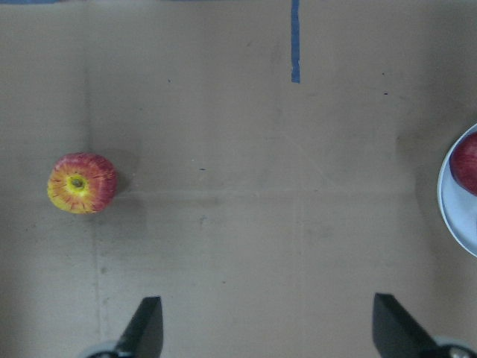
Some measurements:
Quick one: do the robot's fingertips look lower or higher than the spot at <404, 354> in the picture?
The robot's fingertips are higher in the picture.
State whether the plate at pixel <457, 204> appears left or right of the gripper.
From what I can see, right.
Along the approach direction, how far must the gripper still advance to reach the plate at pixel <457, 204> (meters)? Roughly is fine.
About 0.26 m along the axis.
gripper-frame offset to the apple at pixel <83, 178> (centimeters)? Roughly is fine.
The TCP reaches the apple at pixel <83, 178> after a tool-frame translation of 18 cm to the left, 4 cm up and 20 cm forward.
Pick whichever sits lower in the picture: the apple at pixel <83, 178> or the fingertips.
The fingertips are lower in the picture.
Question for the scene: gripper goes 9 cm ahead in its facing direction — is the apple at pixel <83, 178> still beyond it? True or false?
True.
